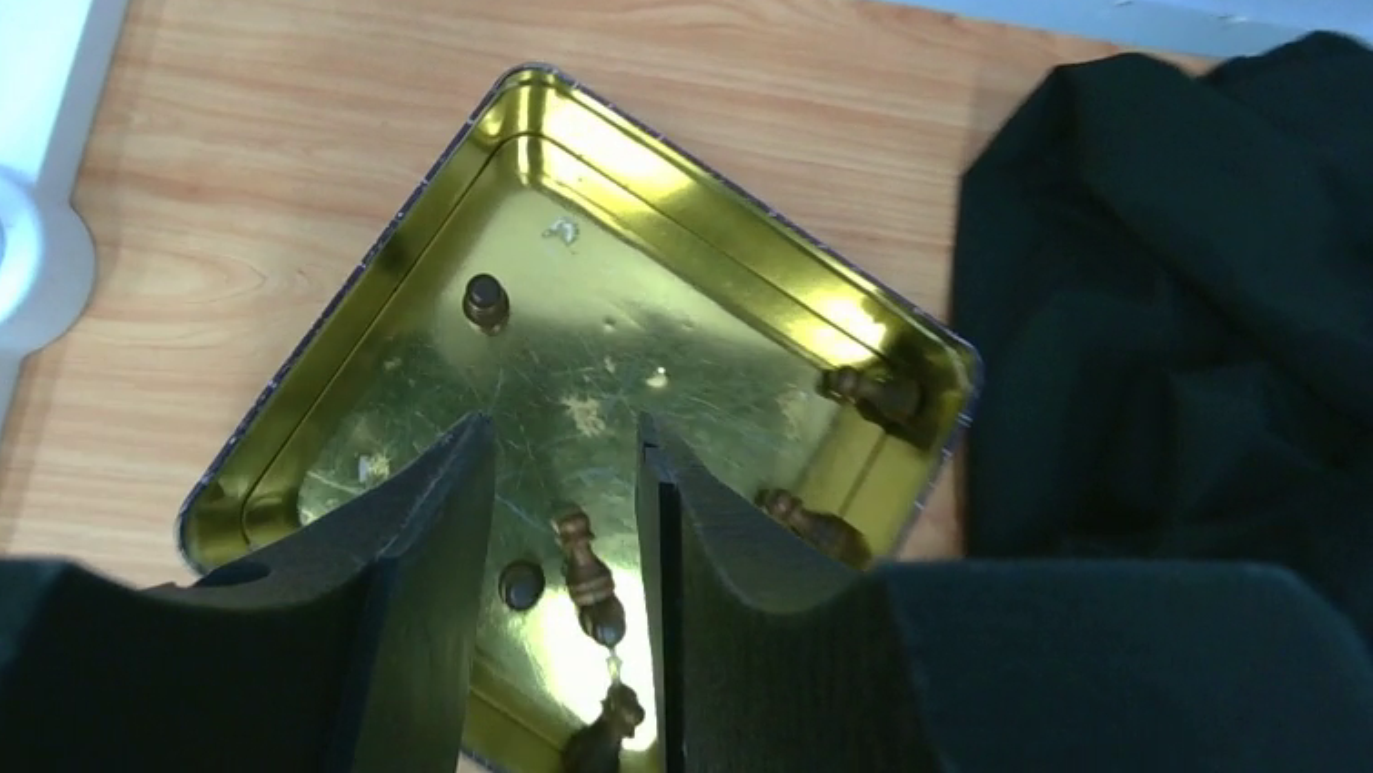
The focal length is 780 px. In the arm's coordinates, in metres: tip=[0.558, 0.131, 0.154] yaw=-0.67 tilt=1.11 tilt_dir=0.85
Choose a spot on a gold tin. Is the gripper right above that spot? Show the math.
Gold tin: at (690, 313)
Spot straight below the gripper: (541, 474)
Error right in the image ≈ 0.051 m
Error up in the image ≈ 0.057 m
Image right, in the arm's axes = (cos(yaw), sin(yaw)) = (cos(-0.67), sin(-0.67)) = (0.784, -0.621)
Image up, in the arm's axes = (-sin(yaw), cos(yaw)) = (0.621, 0.784)
Move = error right × image right + error up × image up = 0.051 × (0.784, -0.621) + 0.057 × (0.621, 0.784) = (0.075, 0.013) m
Goal = tip + move = (0.558, 0.131) + (0.075, 0.013) = (0.633, 0.144) m
Distance to move = √(0.075² + 0.013²) = 0.076 m
Lined up (within 0.02 m)? 0.076 ≥ 0.02, so no
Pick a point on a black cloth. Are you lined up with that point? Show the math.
Black cloth: at (1161, 304)
Spot straight below the gripper: (541, 474)
Error right in the image ≈ 0.197 m
Error up in the image ≈ 0.053 m
Image right, in the arm's axes = (cos(yaw), sin(yaw)) = (cos(-0.67), sin(-0.67)) = (0.784, -0.621)
Image up, in the arm's axes = (-sin(yaw), cos(yaw)) = (0.621, 0.784)
Move = error right × image right + error up × image up = 0.197 × (0.784, -0.621) + 0.053 × (0.621, 0.784) = (0.187, -0.081) m
Goal = tip + move = (0.558, 0.131) + (0.187, -0.081) = (0.745, 0.050) m
Distance to move = √(0.187² + (-0.081)²) = 0.204 m
Lined up (within 0.02 m)? 0.204 ≥ 0.02, so no
